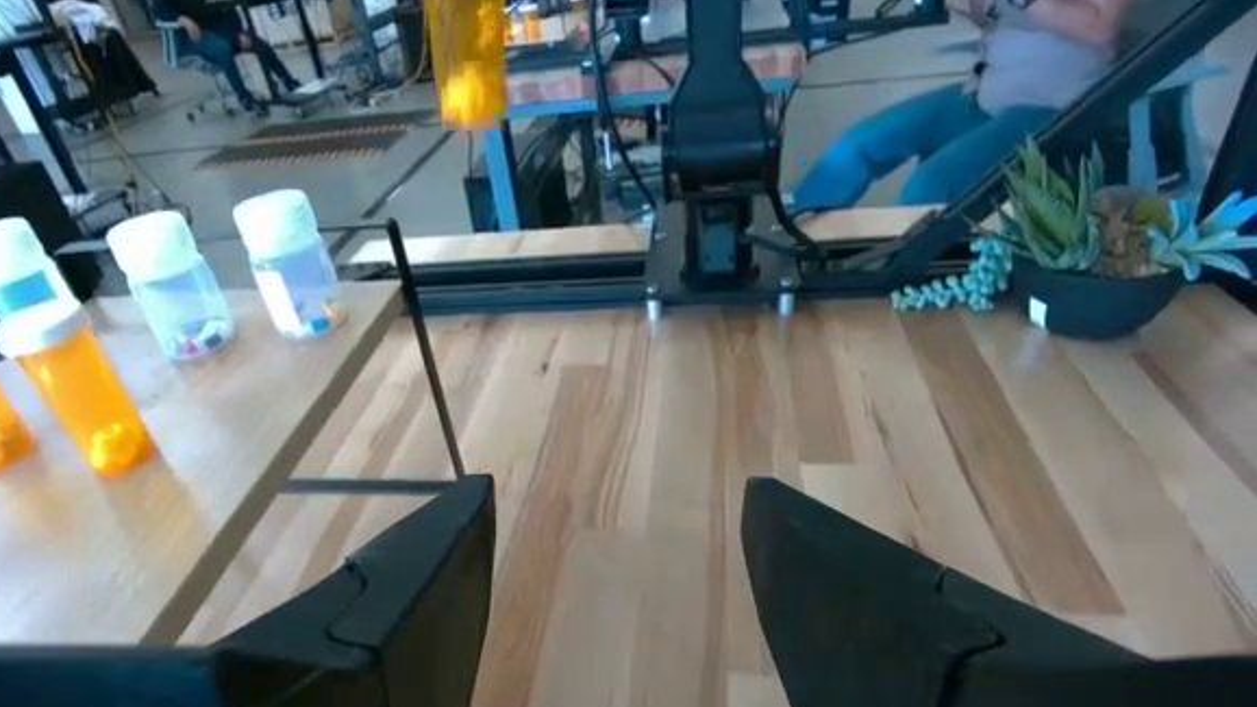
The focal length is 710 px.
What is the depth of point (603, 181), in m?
2.703
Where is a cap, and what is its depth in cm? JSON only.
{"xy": [151, 240], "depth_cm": 30.2}
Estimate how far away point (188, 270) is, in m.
0.313
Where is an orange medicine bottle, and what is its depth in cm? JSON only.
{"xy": [44, 336], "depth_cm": 22.9}
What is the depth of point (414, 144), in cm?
401.0
